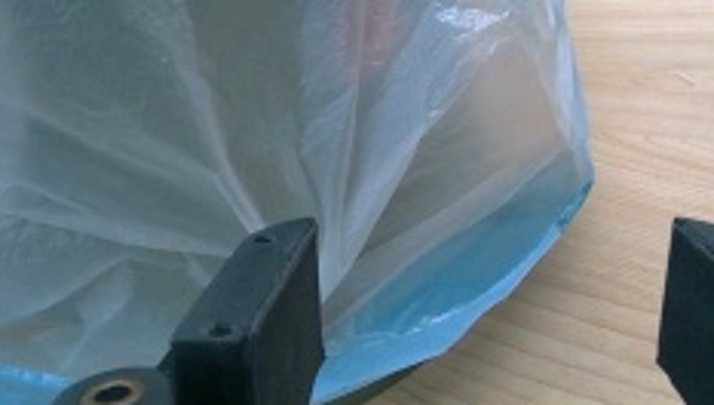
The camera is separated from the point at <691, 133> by 28 cm.
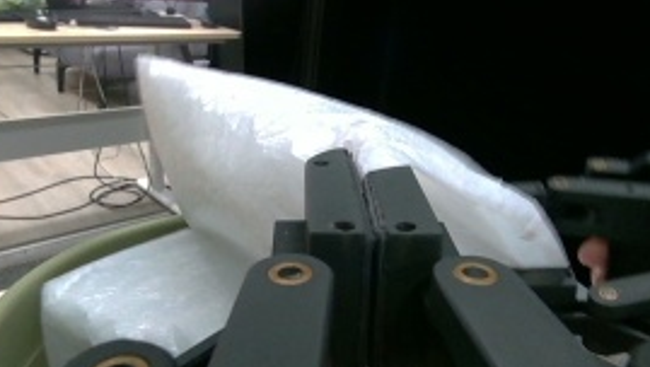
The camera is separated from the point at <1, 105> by 315 cm.
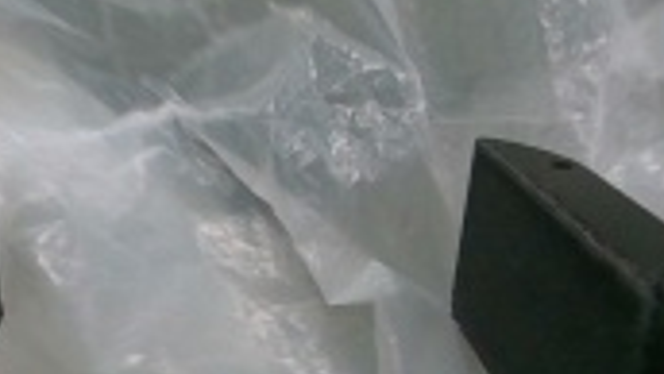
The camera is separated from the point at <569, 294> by 9 cm.
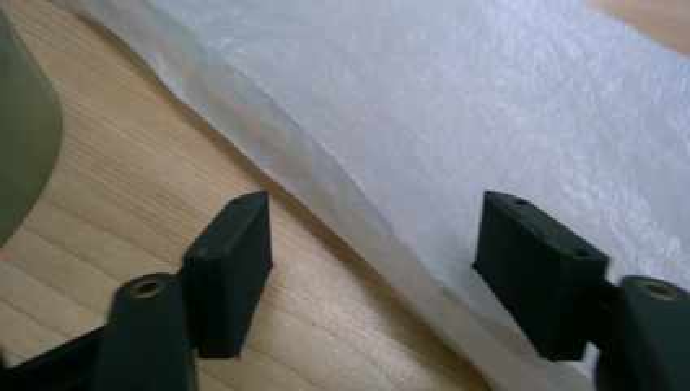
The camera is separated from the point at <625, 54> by 19 cm.
